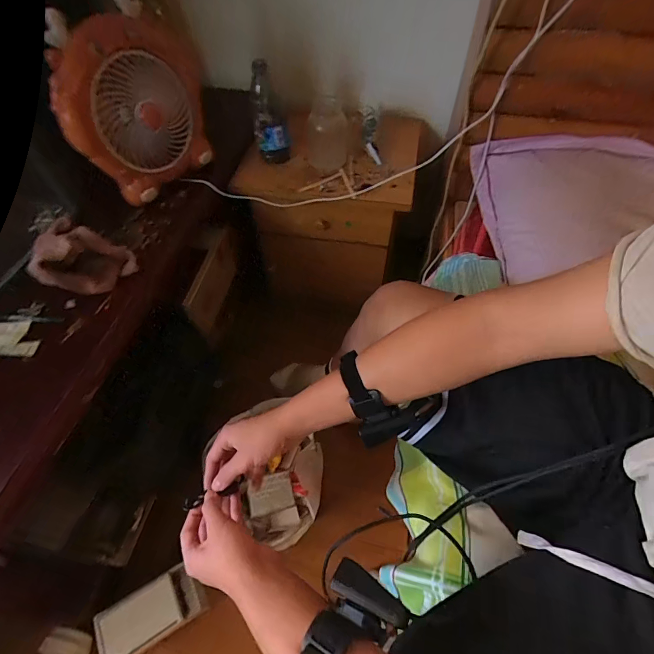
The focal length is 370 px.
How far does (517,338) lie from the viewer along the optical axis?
13.17 inches

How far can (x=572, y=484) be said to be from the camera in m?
0.388

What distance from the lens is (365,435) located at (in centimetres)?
43.9

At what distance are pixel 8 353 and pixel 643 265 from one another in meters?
0.718

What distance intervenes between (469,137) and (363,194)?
229 mm

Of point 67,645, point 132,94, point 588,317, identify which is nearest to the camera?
point 588,317

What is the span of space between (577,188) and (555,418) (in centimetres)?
56.5

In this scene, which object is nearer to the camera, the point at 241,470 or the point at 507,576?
the point at 507,576

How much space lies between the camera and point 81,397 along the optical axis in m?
0.641

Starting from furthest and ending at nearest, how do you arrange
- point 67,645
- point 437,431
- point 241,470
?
point 67,645
point 437,431
point 241,470

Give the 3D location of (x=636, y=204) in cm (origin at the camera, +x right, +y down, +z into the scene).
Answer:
(56.0, -22.1, 66.4)

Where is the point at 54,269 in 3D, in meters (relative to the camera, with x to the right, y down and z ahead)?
(-0.405, -0.086, 0.545)

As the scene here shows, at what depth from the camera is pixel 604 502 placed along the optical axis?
365 mm

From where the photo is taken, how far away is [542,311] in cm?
31.9

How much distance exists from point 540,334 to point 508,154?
0.561 metres

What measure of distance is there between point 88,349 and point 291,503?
0.464m

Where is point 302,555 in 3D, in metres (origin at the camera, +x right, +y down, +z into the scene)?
(-0.055, 0.517, 0.831)

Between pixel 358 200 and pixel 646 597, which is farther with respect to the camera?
pixel 358 200

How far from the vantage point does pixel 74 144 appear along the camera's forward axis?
57.4 centimetres

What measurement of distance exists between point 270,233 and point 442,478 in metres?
0.659

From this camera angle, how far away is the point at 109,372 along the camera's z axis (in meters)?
0.648

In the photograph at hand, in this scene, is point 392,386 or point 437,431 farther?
point 437,431

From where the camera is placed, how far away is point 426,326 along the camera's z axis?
0.372 metres
